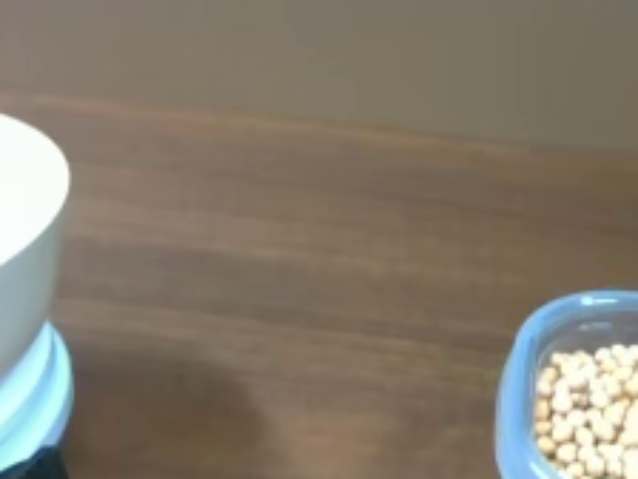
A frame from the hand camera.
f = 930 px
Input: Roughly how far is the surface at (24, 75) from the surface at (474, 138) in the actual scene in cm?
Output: 31.4
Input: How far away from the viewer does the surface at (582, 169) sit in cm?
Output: 58.0
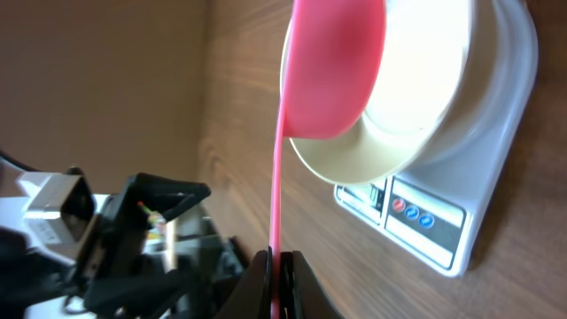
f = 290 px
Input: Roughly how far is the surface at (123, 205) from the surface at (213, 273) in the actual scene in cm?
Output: 48.8
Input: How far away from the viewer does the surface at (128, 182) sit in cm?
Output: 29.5
